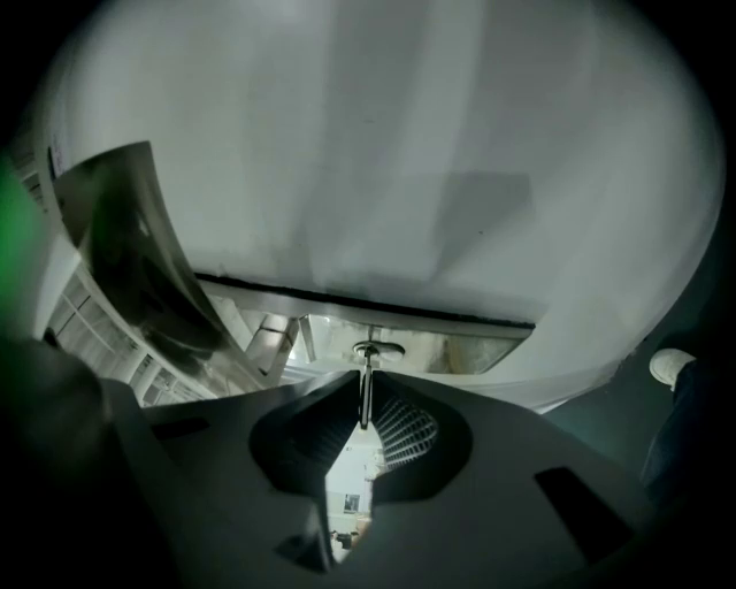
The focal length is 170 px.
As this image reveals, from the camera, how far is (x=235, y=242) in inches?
3.47

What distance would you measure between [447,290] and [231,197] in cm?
13.2

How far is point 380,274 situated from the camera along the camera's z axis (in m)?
0.10

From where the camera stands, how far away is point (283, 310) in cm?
10.2

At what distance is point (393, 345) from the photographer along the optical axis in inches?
4.65

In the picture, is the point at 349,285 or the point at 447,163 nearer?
the point at 447,163

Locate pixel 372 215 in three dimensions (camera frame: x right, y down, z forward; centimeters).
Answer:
(0.2, -3.4, 7.6)

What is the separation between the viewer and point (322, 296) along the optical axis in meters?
0.11

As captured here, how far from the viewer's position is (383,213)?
7.5 cm

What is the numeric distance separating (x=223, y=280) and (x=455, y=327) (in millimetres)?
170

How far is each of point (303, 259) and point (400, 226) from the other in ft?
0.18

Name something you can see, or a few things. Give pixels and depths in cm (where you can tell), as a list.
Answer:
- key (365,398)
- lock (375,347): 11.9 cm

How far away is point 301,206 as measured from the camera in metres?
0.07

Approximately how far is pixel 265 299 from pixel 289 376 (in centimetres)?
15.1

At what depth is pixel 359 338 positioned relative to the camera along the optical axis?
4.57 inches

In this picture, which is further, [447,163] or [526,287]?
[526,287]

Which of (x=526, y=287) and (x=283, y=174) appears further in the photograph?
(x=526, y=287)

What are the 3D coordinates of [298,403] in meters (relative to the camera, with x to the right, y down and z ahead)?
(-0.028, 0.046, 0.060)
